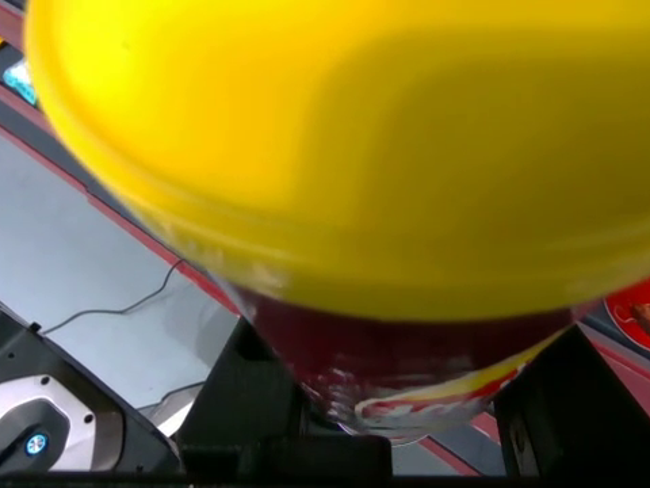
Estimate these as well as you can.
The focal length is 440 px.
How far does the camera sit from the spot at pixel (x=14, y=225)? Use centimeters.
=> around 150.4cm
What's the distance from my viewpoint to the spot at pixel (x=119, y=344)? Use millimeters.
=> around 1306mm
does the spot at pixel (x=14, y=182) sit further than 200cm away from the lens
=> no
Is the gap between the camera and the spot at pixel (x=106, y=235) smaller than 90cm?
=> no
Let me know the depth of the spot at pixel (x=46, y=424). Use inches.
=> around 15.7in
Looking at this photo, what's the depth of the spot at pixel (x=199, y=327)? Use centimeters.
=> around 127.7cm
